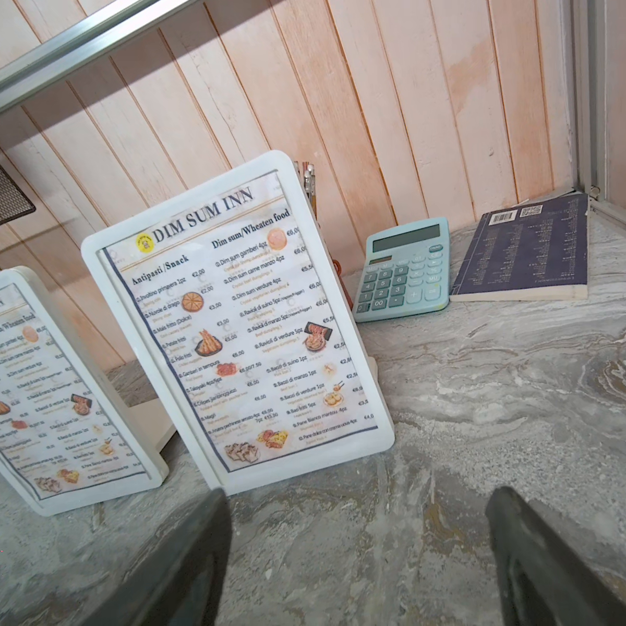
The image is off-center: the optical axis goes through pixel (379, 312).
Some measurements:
Using the camera's axis convention (x right, y up, z forward), give the vector in cm that goes from the gripper's fingertips to the pale blue calculator. -> (4.8, 8.3, 34.5)
Report the vector from the camera to the colourful Special Menu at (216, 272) as three numbers in cm, with axes x right, y up, z forward. -> (-11.1, 2.5, 26.2)
